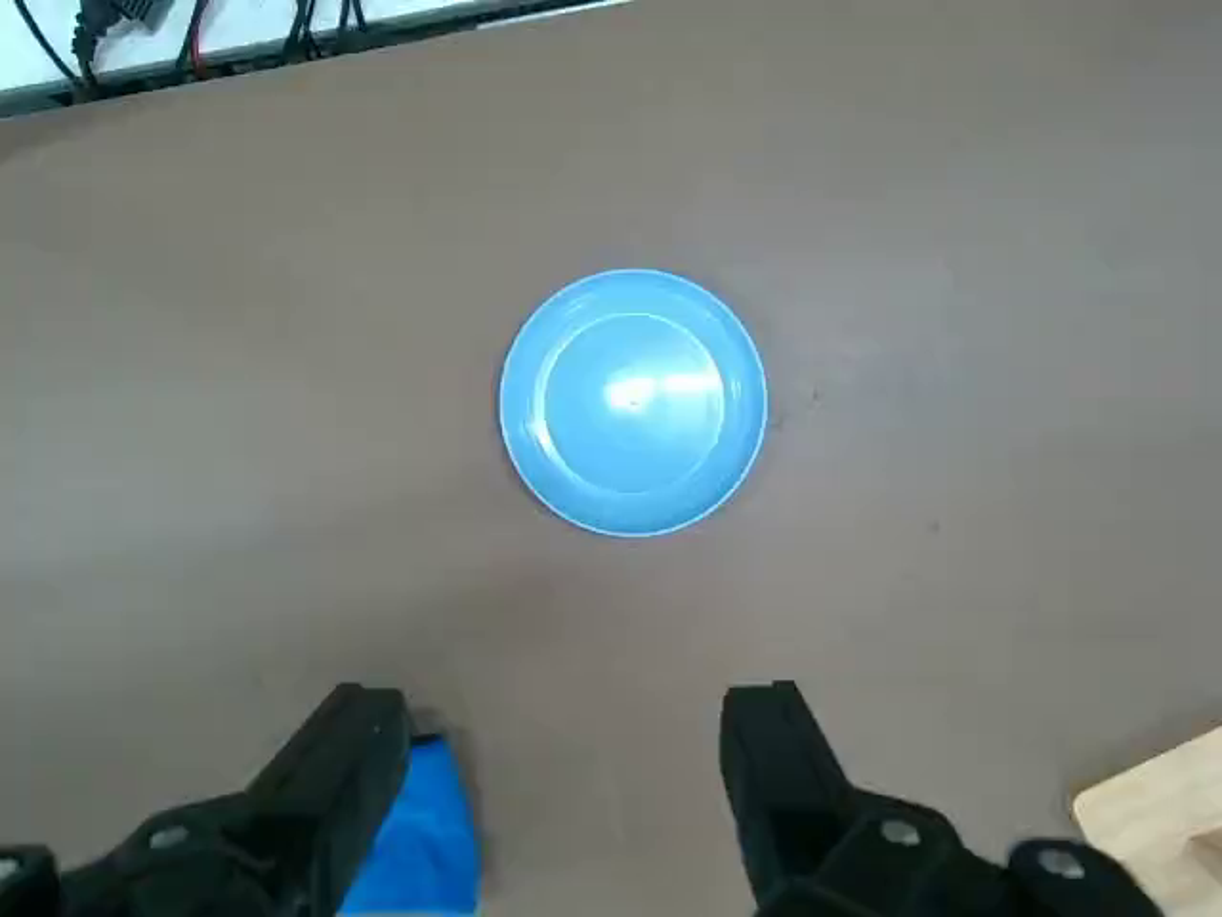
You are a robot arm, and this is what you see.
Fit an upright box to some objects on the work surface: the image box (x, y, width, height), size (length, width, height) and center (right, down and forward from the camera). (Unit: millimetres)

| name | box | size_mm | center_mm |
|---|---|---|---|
| blue plate | [500, 269, 268, 268] | [193, 192, 18] | [16, -41, 561] |

